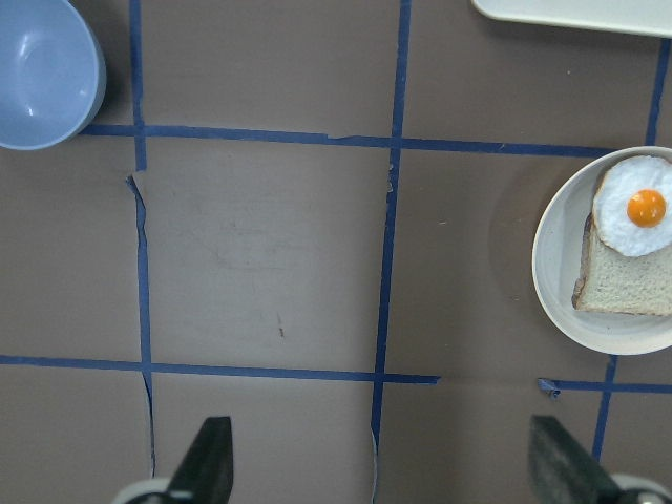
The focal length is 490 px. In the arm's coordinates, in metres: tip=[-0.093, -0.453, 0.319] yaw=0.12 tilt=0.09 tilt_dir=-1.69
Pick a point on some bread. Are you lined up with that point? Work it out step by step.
Bread: at (614, 284)
Going straight down, the gripper lands at: (358, 246)
Offset right in the image ≈ 0.246 m
Offset up in the image ≈ -0.033 m
Image right, in the arm's axes = (cos(yaw), sin(yaw)) = (cos(0.12), sin(0.12)) = (0.993, 0.120)
Image up, in the arm's axes = (-sin(yaw), cos(yaw)) = (-0.120, 0.993)
Move = offset right × image right + offset up × image up = 0.246 × (0.993, 0.120) + (-0.033) × (-0.120, 0.993) = (0.248, -0.003) m
New position = tip + move = (-0.093, -0.453) + (0.248, -0.003) = (0.155, -0.456) m
Distance to move = √(0.248² + (-0.003)²) = 0.248 m
Lined up (within 0.02 m)? 0.248 ≥ 0.02, so no
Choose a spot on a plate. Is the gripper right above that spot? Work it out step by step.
Plate: at (610, 333)
Going straight down, the gripper lands at: (358, 246)
Offset right in the image ≈ 0.252 m
Offset up in the image ≈ -0.087 m
Image right, in the arm's axes = (cos(yaw), sin(yaw)) = (cos(0.12), sin(0.12)) = (0.993, 0.120)
Image up, in the arm's axes = (-sin(yaw), cos(yaw)) = (-0.120, 0.993)
Move = offset right × image right + offset up × image up = 0.252 × (0.993, 0.120) + (-0.087) × (-0.120, 0.993) = (0.261, -0.056) m
New position = tip + move = (-0.093, -0.453) + (0.261, -0.056) = (0.168, -0.509) m
Distance to move = √(0.261² + (-0.056)²) = 0.267 m
Lined up (within 0.02 m)? 0.267 ≥ 0.02, so no
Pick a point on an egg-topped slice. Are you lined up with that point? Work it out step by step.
Egg-topped slice: at (633, 223)
Going straight down, the gripper lands at: (358, 246)
Offset right in the image ≈ 0.251 m
Offset up in the image ≈ 0.027 m
Image right, in the arm's axes = (cos(yaw), sin(yaw)) = (cos(0.12), sin(0.12)) = (0.993, 0.120)
Image up, in the arm's axes = (-sin(yaw), cos(yaw)) = (-0.120, 0.993)
Move = offset right × image right + offset up × image up = 0.251 × (0.993, 0.120) + 0.027 × (-0.120, 0.993) = (0.246, 0.057) m
New position = tip + move = (-0.093, -0.453) + (0.246, 0.057) = (0.153, -0.396) m
Distance to move = √(0.246² + 0.057²) = 0.253 m
Lined up (within 0.02 m)? 0.253 ≥ 0.02, so no
